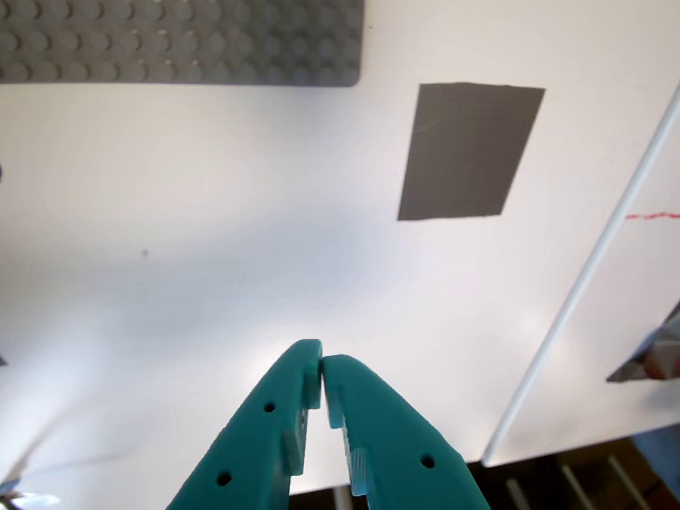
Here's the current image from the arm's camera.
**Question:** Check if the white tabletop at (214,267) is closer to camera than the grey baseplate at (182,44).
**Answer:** no

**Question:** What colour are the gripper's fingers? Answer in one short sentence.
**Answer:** The gripper's fingers are teal.

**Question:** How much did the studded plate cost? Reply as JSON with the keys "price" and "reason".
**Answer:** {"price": null, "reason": "The photo can't show what the plate cost."}

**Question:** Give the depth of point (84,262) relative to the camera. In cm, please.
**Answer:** 13.0 centimeters

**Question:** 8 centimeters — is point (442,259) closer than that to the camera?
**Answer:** no

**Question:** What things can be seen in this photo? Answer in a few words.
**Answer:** Gripper fingers, studded plate, tape patch, white surface, thin white strip, red mark.

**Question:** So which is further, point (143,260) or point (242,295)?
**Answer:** point (242,295)

